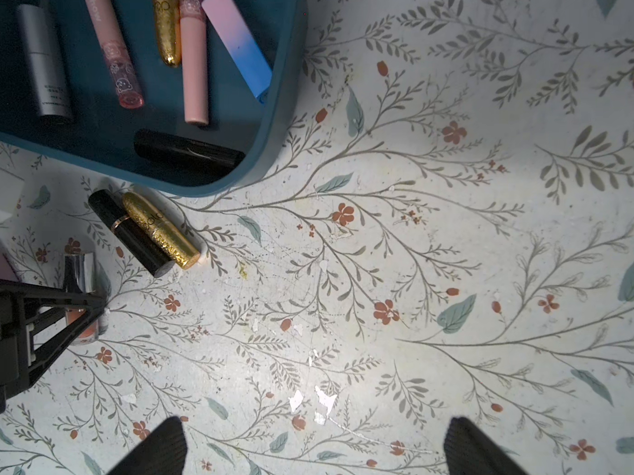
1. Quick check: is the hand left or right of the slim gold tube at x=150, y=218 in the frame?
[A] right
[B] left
[A] right
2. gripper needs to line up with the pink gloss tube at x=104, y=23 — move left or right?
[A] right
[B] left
[B] left
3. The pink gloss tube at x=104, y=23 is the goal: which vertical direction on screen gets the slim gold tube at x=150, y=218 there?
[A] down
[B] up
[B] up
